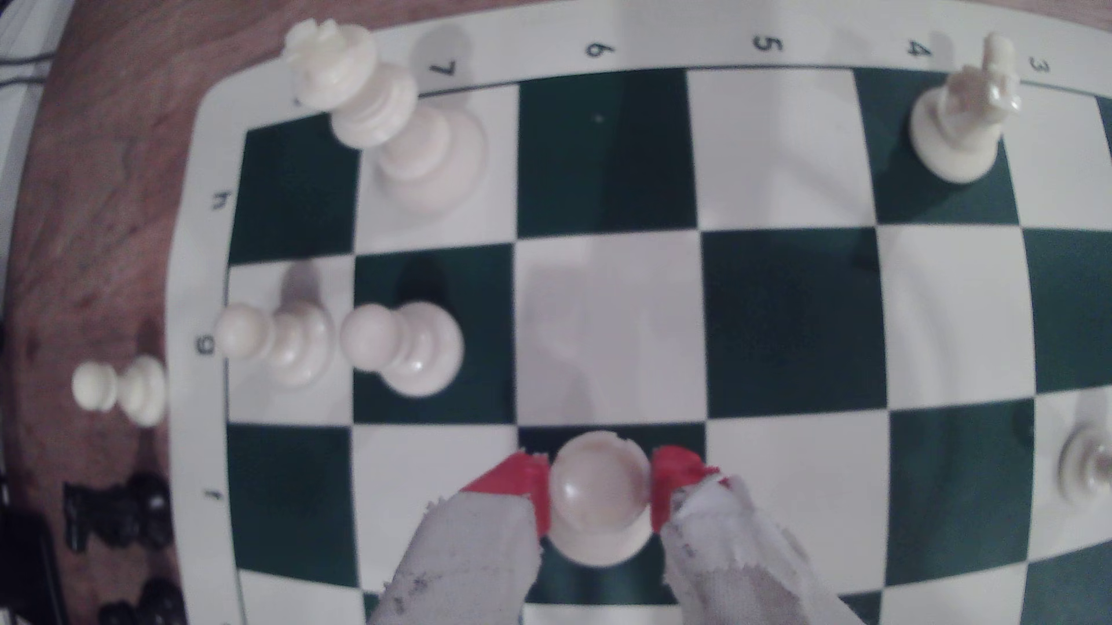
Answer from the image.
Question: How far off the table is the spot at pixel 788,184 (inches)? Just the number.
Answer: 0.0

